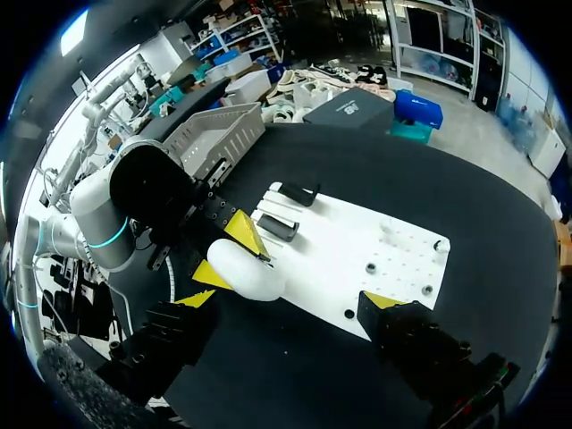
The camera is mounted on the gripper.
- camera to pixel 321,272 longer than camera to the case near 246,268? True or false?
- true
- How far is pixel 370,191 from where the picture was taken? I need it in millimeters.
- around 268 millimeters
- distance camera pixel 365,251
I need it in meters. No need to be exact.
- around 0.22 meters
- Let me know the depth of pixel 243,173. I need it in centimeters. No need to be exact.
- around 38 centimeters
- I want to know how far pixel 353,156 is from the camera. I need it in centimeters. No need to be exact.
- around 31 centimeters
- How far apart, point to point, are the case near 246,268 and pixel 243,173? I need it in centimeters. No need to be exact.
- around 31 centimeters
